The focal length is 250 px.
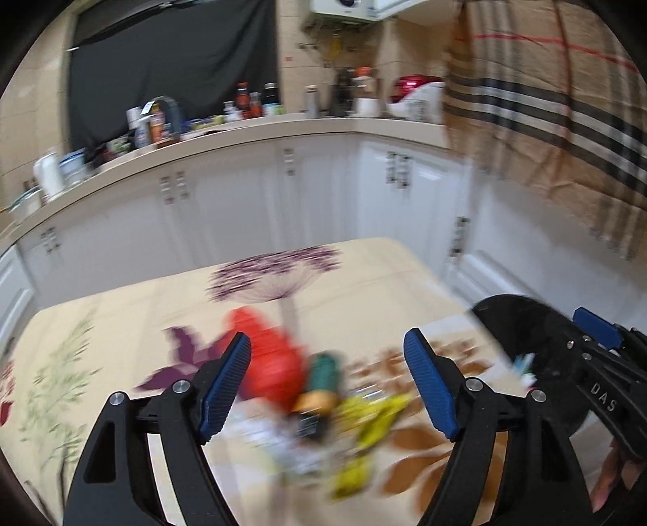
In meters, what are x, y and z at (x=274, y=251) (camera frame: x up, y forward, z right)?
(0.096, 1.165, -0.252)

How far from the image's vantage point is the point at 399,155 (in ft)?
2.486

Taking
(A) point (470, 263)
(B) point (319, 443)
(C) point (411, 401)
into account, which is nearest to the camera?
(B) point (319, 443)

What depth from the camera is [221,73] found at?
3.423 feet

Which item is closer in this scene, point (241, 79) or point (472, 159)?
point (472, 159)

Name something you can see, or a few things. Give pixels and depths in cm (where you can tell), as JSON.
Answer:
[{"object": "worktop", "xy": [121, 324], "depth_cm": 23.9}, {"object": "cluttered kitchen counter", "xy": [227, 130]}]

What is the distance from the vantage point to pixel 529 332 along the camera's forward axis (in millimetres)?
349

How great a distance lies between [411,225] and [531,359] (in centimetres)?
59.7

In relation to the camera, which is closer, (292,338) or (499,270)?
(292,338)

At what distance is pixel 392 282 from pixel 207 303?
8.77 inches

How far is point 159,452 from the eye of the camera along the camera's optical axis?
0.407 ft

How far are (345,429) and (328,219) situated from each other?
1.081 meters

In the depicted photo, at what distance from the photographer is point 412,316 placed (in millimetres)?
242

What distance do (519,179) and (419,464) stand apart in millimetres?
480

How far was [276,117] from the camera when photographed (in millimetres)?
1283

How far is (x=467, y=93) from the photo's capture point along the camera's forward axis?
377mm

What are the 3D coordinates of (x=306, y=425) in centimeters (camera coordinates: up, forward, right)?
(-10.3, 14.4, -1.4)

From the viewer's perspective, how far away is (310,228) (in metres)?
1.169
